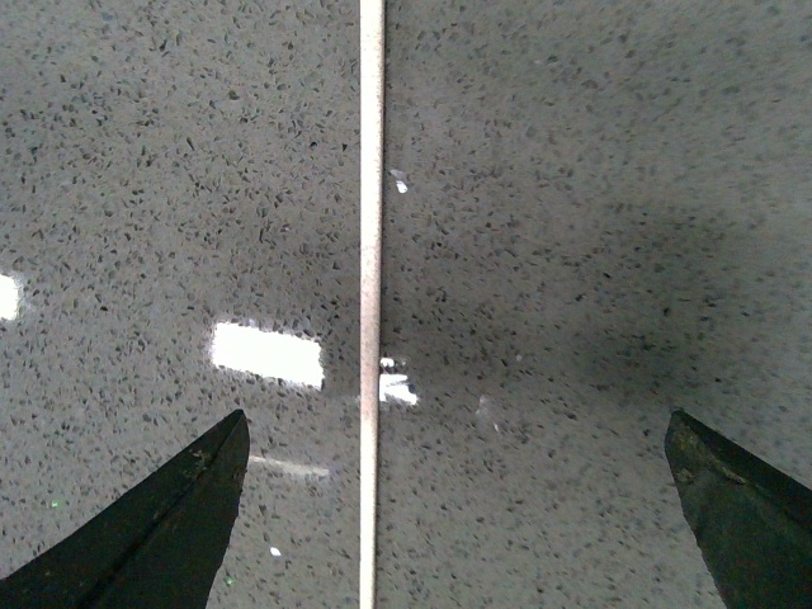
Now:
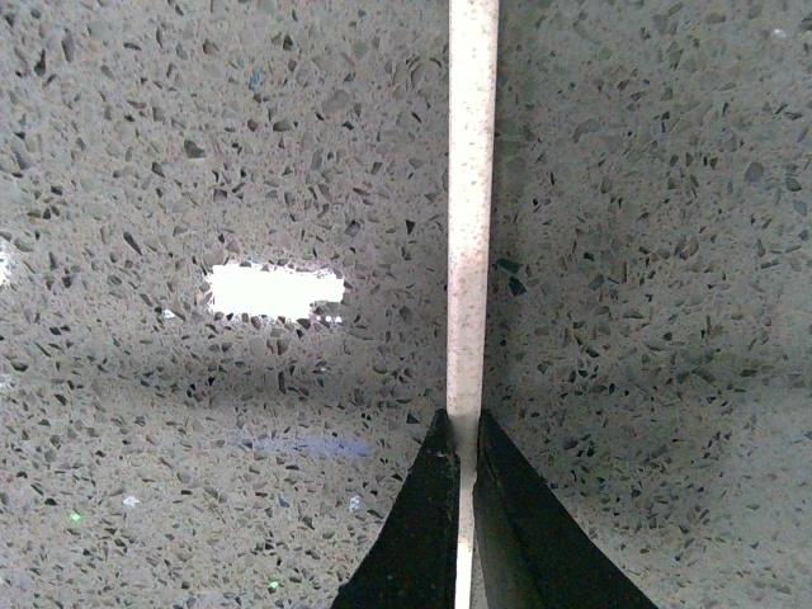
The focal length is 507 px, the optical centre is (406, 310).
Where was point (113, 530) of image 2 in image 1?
[138, 332]
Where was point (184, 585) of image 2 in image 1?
[175, 379]
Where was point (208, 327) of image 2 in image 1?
[223, 195]
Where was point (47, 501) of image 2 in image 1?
[102, 306]
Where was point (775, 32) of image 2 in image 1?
[535, 58]
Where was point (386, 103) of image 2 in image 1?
[335, 77]
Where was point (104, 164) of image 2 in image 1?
[184, 97]
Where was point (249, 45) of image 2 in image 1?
[269, 43]
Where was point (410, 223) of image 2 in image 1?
[343, 142]
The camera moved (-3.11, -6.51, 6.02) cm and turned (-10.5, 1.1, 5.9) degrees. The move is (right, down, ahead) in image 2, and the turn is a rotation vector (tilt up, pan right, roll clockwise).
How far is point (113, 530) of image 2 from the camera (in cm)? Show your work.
Match in image 1: (138, 332)
Lens distortion: small
Corrected for the turn = (138, 332) rotated by (10.5, -1.1, -5.9) degrees = (123, 267)
Parallax in y = 267 - 530 = -263 px
Pixels from centre = 267 - 310 = -43 px
Depth = (focal length * move down - pixels from centre * move ahead) / parallax = (507 * (-6.51) - (-43) * 6.02) / (-263) = (-3300.57 - (-258.86)) / (-263) = -3041.71 / (-263) = 11.6 cm
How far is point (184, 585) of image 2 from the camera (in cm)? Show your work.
Match in image 1: (175, 379)
Lens distortion: small
Corrected for the turn = (175, 379) rotated by (10.5, -1.1, -5.9) degrees = (170, 310)
Parallax in y = 310 - 585 = -275 px
Pixels from centre = 310 - 310 = 0 px
Depth = (focal length * move down - pixels from centre * move ahead) / parallax = (507 * (-6.51) - 0 * 6.02) / (-275) = (-3300.57 - 0) / (-275) = -3300.57 / (-275) = 12.0 cm
